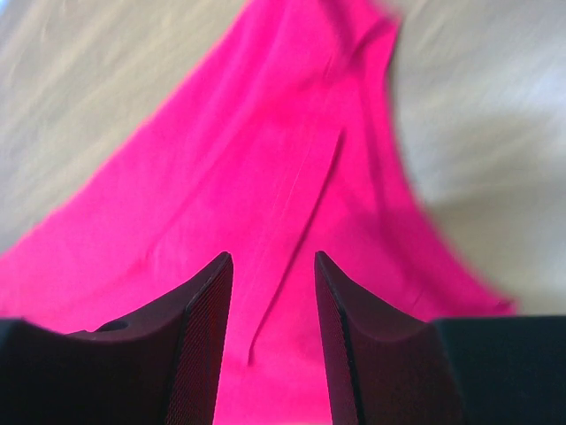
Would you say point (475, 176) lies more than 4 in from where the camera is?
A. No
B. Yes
B. Yes
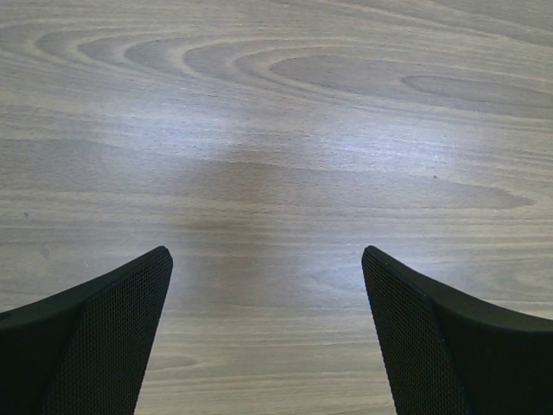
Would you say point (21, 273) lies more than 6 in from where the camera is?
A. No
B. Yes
B. Yes
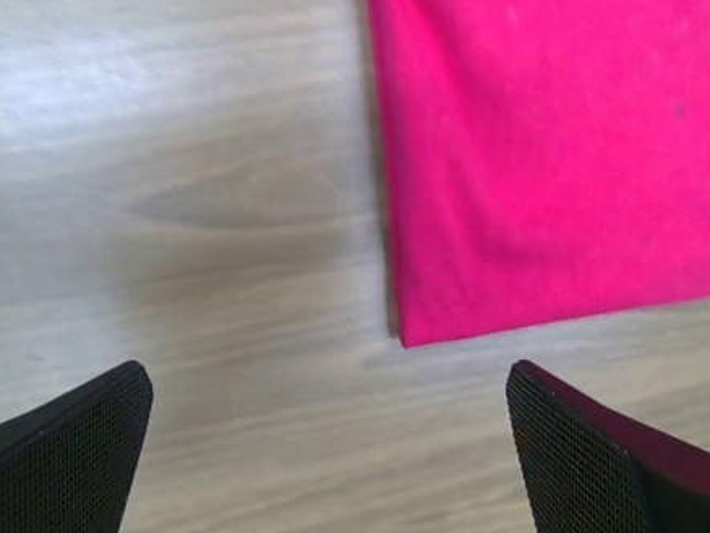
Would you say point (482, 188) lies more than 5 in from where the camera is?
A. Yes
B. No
A. Yes
